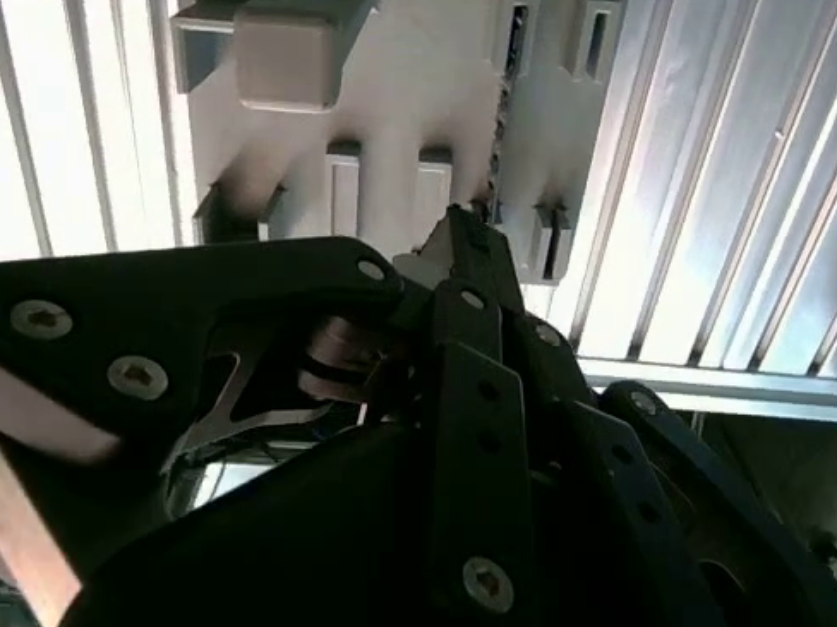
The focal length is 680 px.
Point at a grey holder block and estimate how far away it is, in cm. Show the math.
Position in the image: (596, 29)
Edge pixels: (572, 28), (615, 36)
Apparent size = √((615 - 572)² + (36 - 28)²) = 44 px
Actual size ≈ 2.0 cm
Depth = focal length · actual size / apparent size = 680 · 2.0 / 44 = 30.9 cm
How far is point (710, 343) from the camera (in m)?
0.424
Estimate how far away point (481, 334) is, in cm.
11.6
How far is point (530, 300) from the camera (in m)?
0.408
